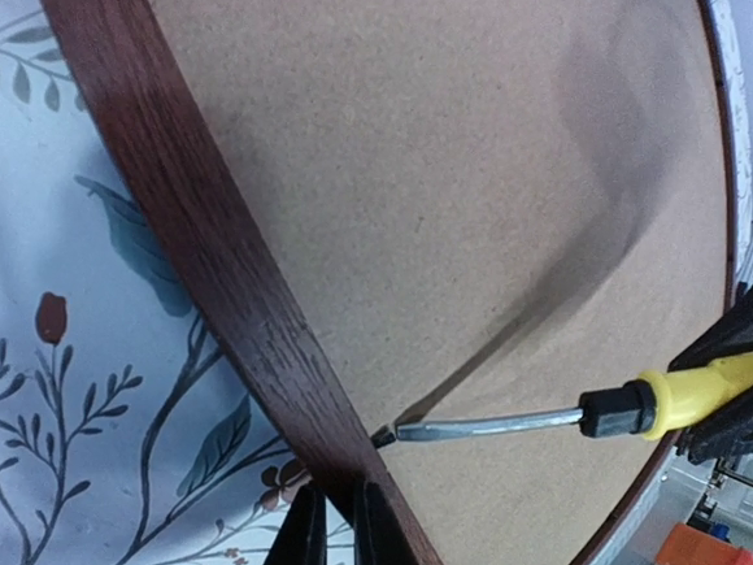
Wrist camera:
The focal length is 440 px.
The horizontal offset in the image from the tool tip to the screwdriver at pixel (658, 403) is 0.081 meters to the right.
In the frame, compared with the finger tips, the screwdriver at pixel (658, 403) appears higher.
